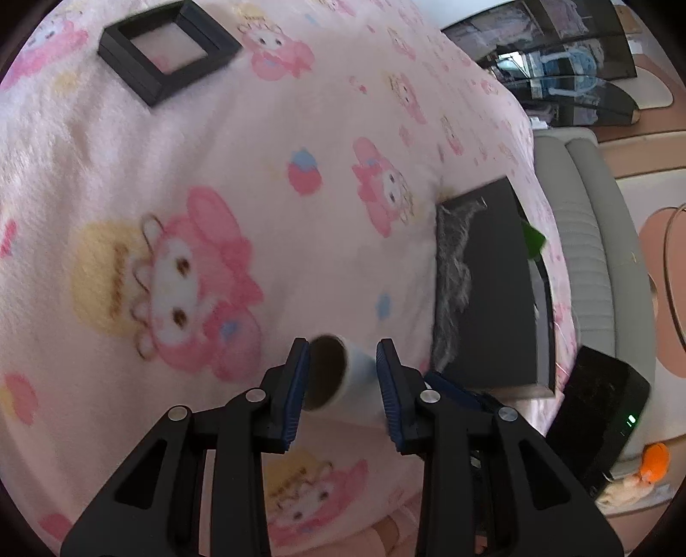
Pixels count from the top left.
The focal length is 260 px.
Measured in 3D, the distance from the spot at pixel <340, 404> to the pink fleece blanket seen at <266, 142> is 14.3 cm.
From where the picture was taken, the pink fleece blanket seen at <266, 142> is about 13.4 cm away.
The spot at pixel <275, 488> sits 10.7 cm from the camera.
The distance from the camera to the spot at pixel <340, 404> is 10.7 cm.
